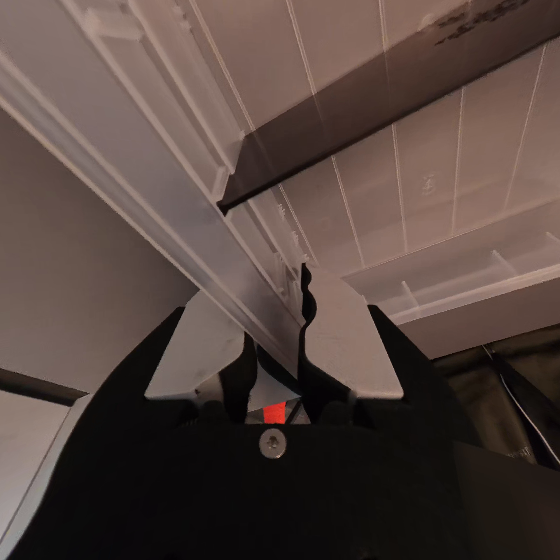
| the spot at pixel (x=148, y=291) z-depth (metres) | 0.201 |
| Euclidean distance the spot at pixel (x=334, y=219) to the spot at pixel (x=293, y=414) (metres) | 2.113 |
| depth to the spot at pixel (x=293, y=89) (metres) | 0.116 |
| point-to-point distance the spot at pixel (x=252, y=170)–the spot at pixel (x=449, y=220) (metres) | 0.163 |
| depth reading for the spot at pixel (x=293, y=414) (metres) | 1.939 |
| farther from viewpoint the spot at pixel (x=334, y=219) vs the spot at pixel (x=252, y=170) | spot at pixel (x=334, y=219) |
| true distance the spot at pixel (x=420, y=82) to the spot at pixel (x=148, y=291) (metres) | 0.214 |
